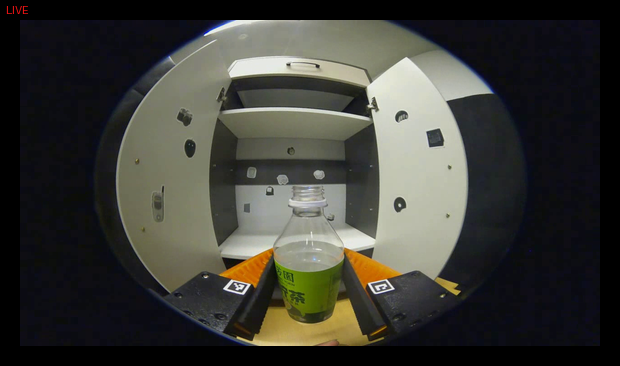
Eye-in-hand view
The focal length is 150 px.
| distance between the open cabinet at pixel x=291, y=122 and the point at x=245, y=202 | 15.5 inches |
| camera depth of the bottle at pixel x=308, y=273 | 3.6 inches |
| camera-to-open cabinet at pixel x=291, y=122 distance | 16.9 inches |
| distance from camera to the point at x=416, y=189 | 9.7 inches |
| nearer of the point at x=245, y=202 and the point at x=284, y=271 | the point at x=284, y=271 |
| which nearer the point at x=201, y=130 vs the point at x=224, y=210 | the point at x=201, y=130 |
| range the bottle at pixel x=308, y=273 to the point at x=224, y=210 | 16.8 inches |
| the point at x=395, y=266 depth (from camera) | 10.7 inches |
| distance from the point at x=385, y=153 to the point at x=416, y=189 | 5.9 inches |
